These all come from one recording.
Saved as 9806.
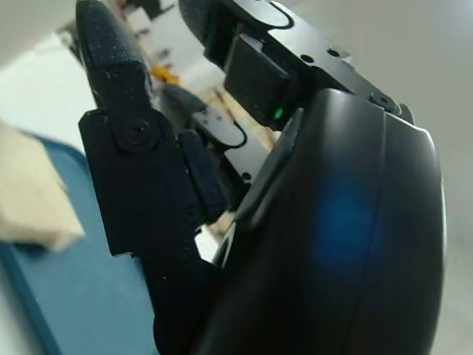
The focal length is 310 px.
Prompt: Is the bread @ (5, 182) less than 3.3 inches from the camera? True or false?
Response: false

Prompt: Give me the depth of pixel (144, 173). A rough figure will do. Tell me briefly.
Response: The depth of pixel (144, 173) is 3 inches.

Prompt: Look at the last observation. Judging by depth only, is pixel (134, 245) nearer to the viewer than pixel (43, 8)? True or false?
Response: true

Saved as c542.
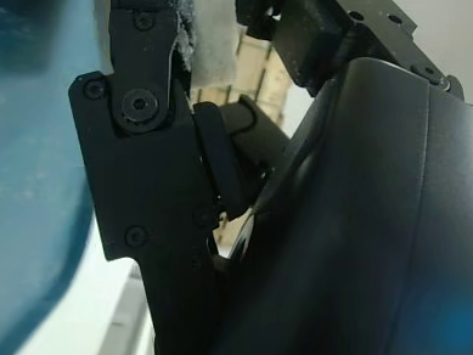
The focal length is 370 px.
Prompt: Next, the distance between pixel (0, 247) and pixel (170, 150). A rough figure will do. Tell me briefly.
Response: Pixel (0, 247) and pixel (170, 150) sit about 5 inches from each other.

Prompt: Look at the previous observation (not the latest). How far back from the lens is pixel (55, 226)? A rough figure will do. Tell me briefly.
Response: The distance from the camera to pixel (55, 226) is 8 inches.

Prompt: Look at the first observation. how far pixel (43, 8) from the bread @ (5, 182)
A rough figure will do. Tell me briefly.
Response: The vector from pixel (43, 8) to the bread @ (5, 182) has a length of 5 inches.

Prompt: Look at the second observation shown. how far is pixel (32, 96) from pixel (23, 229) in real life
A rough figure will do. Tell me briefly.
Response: Pixel (23, 229) and pixel (32, 96) sit about 3 inches from each other.

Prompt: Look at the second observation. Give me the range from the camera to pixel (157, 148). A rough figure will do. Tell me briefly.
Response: From the lens, pixel (157, 148) is about 3 inches away.

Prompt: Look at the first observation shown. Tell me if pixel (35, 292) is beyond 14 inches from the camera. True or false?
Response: false

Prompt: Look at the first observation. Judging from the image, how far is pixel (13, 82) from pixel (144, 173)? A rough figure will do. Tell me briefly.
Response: The direct distance between pixel (13, 82) and pixel (144, 173) works out to 13 inches.

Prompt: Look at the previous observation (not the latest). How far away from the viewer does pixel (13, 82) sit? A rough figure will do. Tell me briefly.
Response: Looking through the camera, pixel (13, 82) is about 12 inches away.

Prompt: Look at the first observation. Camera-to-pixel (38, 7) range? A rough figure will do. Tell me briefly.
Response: In camera coordinates, pixel (38, 7) has a depth of 7 inches.

